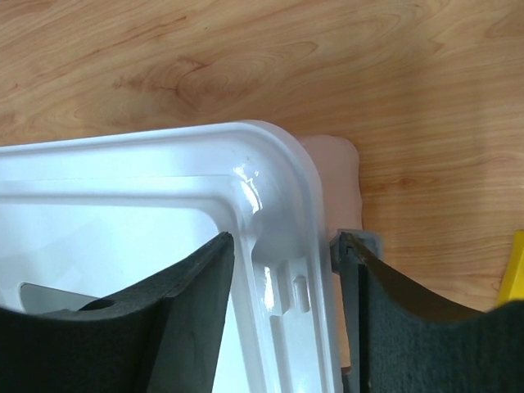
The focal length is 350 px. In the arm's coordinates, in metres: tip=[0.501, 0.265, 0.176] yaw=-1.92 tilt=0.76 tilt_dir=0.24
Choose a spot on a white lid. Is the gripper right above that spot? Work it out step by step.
White lid: at (84, 212)
Where the gripper would land: (285, 240)
Gap right in the image ≈ -0.118 m
Gap up in the image ≈ -0.001 m
Image right, in the arm's axes = (cos(yaw), sin(yaw)) = (cos(-1.92), sin(-1.92)) = (-0.342, -0.940)
Image up, in the arm's axes = (-sin(yaw), cos(yaw)) = (0.940, -0.342)
Move = gap right · image right + gap up · image up = -0.118 · (-0.342, -0.940) + (-0.001) · (0.940, -0.342) = (0.039, 0.111) m
Target = tip + move = (0.501, 0.265) + (0.039, 0.111) = (0.540, 0.376) m
Length of the move = √(0.039² + 0.111²) = 0.118 m
Lined up (within 0.02 m)? 0.118 ≥ 0.02, so no
